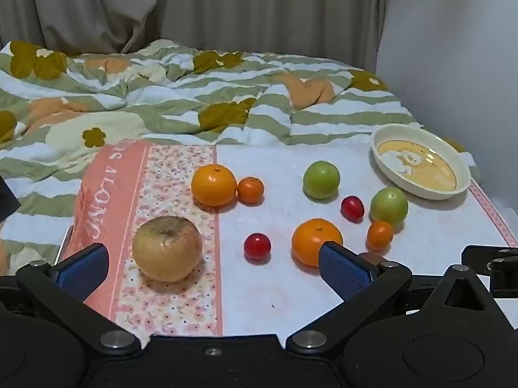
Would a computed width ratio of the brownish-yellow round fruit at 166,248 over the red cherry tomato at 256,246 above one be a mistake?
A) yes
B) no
B) no
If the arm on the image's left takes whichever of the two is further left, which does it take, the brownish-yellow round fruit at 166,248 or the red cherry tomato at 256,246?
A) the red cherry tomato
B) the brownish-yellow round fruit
B) the brownish-yellow round fruit
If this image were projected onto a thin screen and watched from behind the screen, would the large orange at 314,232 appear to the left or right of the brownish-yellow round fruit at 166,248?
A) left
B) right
A) left
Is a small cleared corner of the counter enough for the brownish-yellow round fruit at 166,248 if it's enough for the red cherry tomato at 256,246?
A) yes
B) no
B) no
